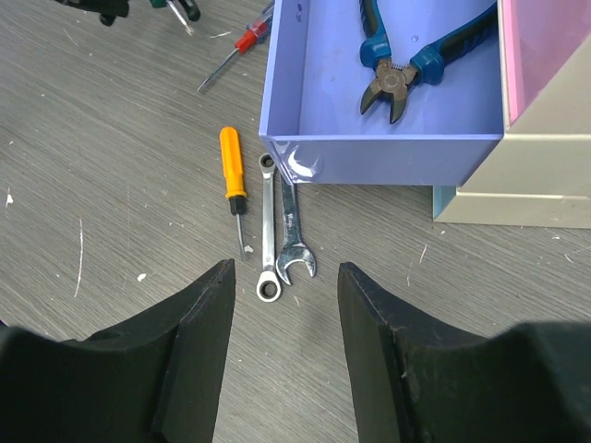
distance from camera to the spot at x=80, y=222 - 37.1 centimeters.
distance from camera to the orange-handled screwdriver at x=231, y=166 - 33.7 centimeters.
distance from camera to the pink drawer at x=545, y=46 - 12.5 centimeters.
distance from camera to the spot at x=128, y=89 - 40.0 centimeters.
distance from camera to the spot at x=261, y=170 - 34.2 centimeters.
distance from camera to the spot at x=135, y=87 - 39.9 centimeters.
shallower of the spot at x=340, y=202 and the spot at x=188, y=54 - The spot at x=340, y=202.
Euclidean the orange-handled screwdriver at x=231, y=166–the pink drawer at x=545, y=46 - 25.6 centimeters.
